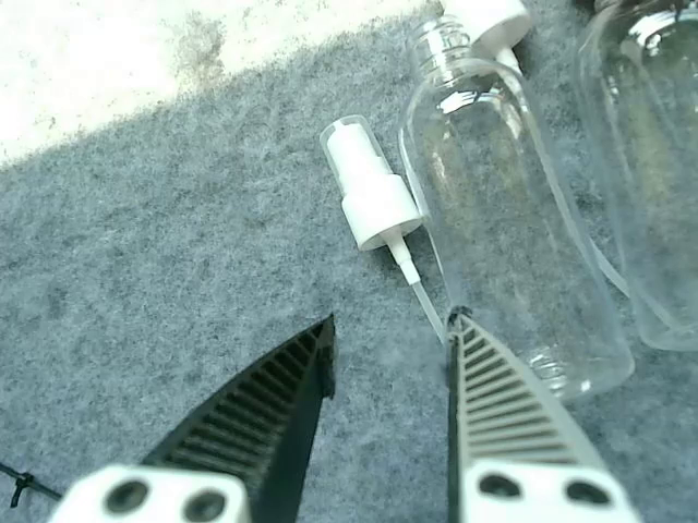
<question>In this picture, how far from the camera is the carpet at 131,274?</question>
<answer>In this image, the depth of the carpet at 131,274 is roughly 193 millimetres.</answer>
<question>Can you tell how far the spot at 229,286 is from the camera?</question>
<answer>The range from the camera to the spot at 229,286 is 183 millimetres.</answer>
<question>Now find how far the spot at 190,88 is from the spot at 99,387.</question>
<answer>A string stretched from the spot at 99,387 to the spot at 190,88 would measure 122 millimetres.</answer>
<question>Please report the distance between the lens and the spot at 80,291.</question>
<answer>In camera coordinates, the spot at 80,291 has a depth of 198 millimetres.</answer>
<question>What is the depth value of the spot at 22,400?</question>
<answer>From the lens, the spot at 22,400 is about 202 millimetres away.</answer>
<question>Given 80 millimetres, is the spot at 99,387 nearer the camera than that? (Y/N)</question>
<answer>N</answer>
